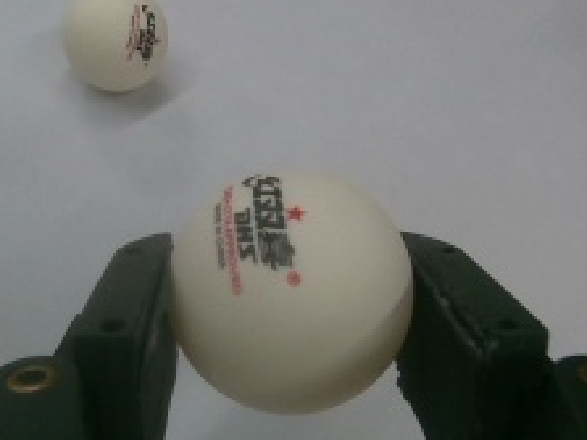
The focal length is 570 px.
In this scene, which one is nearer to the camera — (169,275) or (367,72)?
(169,275)

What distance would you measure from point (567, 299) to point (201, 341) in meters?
0.189

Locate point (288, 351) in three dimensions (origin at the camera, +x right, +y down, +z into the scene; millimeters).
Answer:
(-1, 16, 69)

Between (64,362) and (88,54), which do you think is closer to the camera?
(64,362)

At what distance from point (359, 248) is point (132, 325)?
30 millimetres

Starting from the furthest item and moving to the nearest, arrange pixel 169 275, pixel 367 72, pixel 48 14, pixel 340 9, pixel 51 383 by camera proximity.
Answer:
pixel 340 9
pixel 367 72
pixel 48 14
pixel 169 275
pixel 51 383

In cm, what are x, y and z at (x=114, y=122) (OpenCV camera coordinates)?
(-7.0, -3.8, 21.8)

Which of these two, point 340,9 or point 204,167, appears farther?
point 340,9

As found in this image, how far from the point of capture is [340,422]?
6.97 inches

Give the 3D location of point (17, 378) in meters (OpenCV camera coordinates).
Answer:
(-0.033, 0.019, 0.064)

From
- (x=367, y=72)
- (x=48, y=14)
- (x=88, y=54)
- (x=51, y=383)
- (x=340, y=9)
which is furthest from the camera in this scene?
(x=340, y=9)

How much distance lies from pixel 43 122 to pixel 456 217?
0.166 m

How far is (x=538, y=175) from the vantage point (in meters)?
0.262

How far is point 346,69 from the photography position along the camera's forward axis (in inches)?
10.57

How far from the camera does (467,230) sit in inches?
9.21

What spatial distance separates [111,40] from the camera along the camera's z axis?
0.198m

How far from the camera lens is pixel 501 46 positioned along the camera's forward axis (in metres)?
0.309

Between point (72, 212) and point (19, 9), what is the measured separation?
0.107 metres

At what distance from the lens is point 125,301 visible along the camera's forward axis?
0.076 meters

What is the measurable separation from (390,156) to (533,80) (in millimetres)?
103

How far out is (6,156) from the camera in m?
0.197

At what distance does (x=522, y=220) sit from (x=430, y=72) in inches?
3.33

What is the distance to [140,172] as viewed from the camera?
0.208 meters
